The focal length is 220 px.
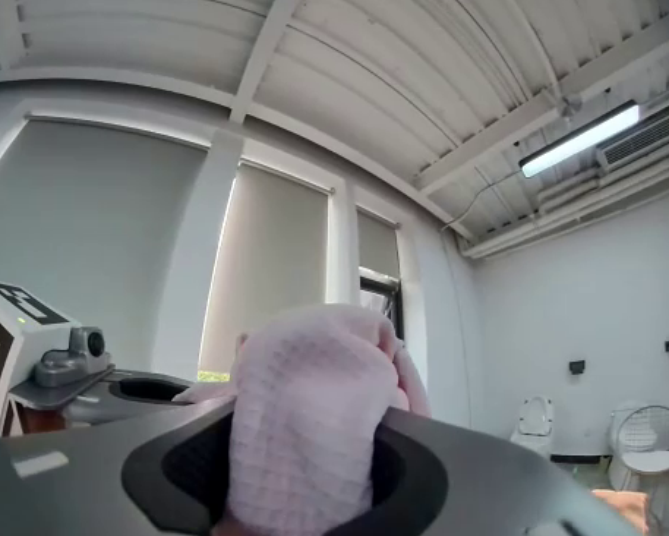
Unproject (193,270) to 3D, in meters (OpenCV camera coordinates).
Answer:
(-0.652, 0.001, 0.903)

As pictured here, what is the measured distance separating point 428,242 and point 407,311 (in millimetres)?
774

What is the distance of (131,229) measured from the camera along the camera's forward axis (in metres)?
0.879

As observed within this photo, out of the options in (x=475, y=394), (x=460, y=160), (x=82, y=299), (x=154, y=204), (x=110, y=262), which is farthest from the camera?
(x=475, y=394)

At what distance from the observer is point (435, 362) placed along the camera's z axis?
1.799m

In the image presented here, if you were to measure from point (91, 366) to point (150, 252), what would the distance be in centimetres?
116.5

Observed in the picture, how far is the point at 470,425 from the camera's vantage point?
6.478ft

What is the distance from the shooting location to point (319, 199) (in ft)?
5.895

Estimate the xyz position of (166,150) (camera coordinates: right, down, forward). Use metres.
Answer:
(-1.068, -0.823, 1.124)

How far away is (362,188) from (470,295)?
195.4cm

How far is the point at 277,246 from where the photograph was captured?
1417 mm

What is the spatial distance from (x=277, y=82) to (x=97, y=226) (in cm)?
145.1

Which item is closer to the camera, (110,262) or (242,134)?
(110,262)

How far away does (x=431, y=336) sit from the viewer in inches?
73.15

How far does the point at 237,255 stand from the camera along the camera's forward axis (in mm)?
1227

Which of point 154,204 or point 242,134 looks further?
point 242,134

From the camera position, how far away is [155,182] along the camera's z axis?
40.61 inches

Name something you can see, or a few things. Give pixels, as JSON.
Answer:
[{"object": "cloth", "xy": [305, 422]}]
